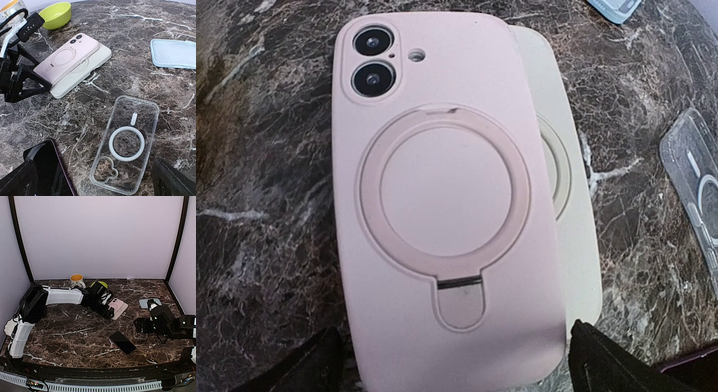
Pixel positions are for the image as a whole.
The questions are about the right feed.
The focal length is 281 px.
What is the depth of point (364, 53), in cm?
9.2
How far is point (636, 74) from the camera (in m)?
0.15
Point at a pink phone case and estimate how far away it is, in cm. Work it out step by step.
Pixel: (442, 188)
Edges: (335, 212), (549, 190)
Apparent span = sqrt((549 - 335)^2 + (212 - 190)^2) = 215 px
True span ≈ 7.3 cm
Depth = focal length * true span / apparent span = 281 * 7.3 / 215 = 9.5 cm
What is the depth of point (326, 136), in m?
0.11
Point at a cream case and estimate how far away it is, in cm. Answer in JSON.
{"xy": [573, 212], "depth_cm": 11.0}
